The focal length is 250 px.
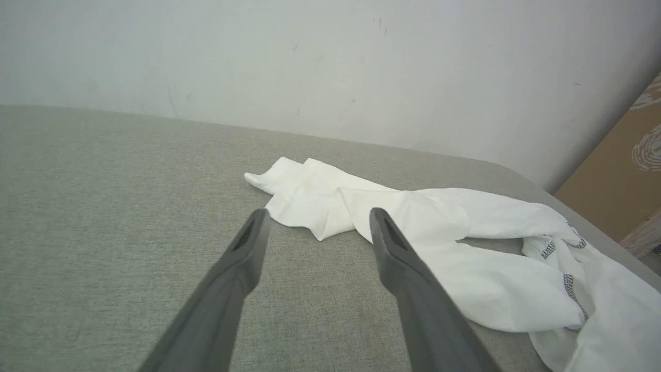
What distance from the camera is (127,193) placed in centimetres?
22.9

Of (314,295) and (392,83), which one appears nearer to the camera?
(314,295)

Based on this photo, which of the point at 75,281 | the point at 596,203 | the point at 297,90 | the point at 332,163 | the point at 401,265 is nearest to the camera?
the point at 401,265

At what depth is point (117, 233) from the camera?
193mm

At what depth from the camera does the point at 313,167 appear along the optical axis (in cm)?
30.3

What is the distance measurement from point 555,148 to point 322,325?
44.20 inches

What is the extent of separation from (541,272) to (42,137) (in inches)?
21.20

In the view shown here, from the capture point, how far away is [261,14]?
47.0cm

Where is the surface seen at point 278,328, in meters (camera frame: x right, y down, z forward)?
(-0.033, 0.098, 0.168)

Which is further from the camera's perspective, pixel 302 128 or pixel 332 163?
pixel 302 128

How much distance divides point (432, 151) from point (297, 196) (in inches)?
24.54

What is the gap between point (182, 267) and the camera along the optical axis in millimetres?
183

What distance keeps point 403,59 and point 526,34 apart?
33.3 centimetres

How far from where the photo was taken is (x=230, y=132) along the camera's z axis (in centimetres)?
38.7

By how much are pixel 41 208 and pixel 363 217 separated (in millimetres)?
274

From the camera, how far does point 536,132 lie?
32.37 inches

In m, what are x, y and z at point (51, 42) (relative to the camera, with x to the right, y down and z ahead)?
(-0.489, -0.245, 0.419)

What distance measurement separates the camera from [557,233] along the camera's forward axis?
0.277m

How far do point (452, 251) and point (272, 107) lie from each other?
475 mm

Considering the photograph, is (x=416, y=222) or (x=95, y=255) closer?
(x=95, y=255)

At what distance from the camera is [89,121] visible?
1.098 ft

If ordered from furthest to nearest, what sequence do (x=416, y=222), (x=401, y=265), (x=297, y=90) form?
(x=297, y=90), (x=416, y=222), (x=401, y=265)

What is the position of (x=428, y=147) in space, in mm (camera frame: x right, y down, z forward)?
(295, -98, 752)
